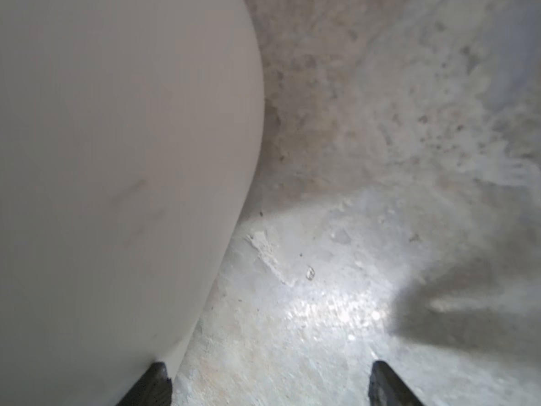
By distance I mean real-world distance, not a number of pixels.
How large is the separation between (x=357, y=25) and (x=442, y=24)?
20mm

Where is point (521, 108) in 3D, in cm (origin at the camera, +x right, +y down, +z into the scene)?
(5.6, -2.0, 7.0)

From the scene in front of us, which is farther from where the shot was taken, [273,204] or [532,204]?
[273,204]

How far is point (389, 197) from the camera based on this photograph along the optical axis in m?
0.091

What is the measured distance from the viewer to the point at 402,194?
0.291 feet

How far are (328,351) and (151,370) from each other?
2.64 inches

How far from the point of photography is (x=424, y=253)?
0.297 ft

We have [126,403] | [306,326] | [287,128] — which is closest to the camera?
[126,403]

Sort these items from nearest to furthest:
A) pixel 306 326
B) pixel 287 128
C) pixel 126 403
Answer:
pixel 126 403, pixel 287 128, pixel 306 326

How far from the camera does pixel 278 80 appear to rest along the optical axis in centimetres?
9.7

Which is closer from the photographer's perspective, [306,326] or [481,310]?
[481,310]

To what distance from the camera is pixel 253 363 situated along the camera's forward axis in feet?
0.482

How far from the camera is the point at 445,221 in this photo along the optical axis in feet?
0.279

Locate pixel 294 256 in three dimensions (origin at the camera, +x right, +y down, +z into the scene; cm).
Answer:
(0.9, 1.9, 11.5)

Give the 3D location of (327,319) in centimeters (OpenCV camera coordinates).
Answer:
(2.1, 4.1, 11.6)

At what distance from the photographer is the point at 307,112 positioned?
3.74 inches

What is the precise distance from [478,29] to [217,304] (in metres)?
0.133

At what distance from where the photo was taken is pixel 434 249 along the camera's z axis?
0.089m

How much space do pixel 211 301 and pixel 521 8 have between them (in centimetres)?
14.3

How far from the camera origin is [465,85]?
74mm

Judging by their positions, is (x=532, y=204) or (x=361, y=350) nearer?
(x=532, y=204)

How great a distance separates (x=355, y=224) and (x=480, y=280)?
0.036m

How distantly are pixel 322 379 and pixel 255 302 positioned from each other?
0.040 meters
